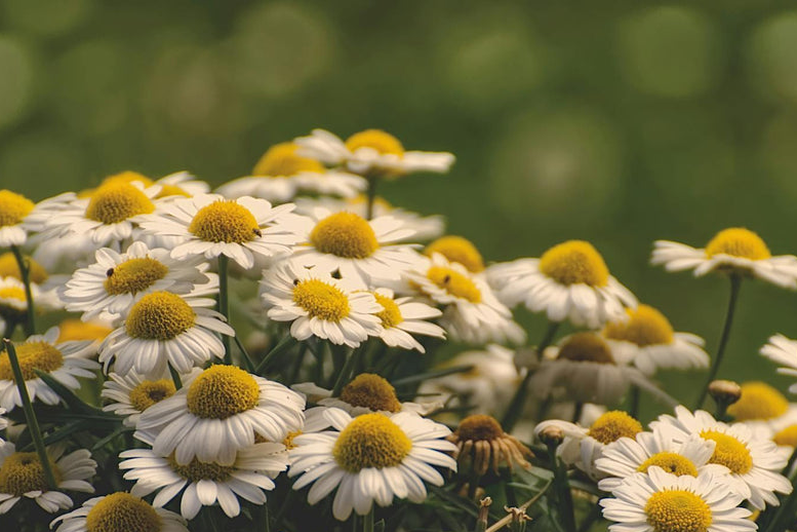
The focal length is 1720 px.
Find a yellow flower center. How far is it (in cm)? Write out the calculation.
Location: (574, 265)
Opposite edges: (540, 258), (609, 271)
Apparent size = √((609 - 540)² + (271 - 258)²) = 70 px
Physical size ≈ 1.9 cm
Distance from the camera = focal length × physical size / apparent size = 1720 × 1.9 / 70 = 46.7 cm
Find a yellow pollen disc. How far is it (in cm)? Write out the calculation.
Location: (370, 445)
Opposite edges: (331, 451), (408, 438)
Apparent size = √((408 - 331)² + (451 - 438)²) = 78 px
Physical size ≈ 1.6 cm
Distance from the camera = focal length × physical size / apparent size = 1720 × 1.6 / 78 = 35.3 cm
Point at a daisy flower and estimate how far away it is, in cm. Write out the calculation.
Location: (370, 460)
Opposite edges: (289, 470), (453, 449)
Apparent size = √((453 - 289)² + (470 - 449)²) = 165 px
Physical size ≈ 3.4 cm
Distance from the camera = focal length × physical size / apparent size = 1720 × 3.4 / 165 = 35.4 cm
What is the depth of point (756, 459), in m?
0.40
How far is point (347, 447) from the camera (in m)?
0.35
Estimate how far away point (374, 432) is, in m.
0.36
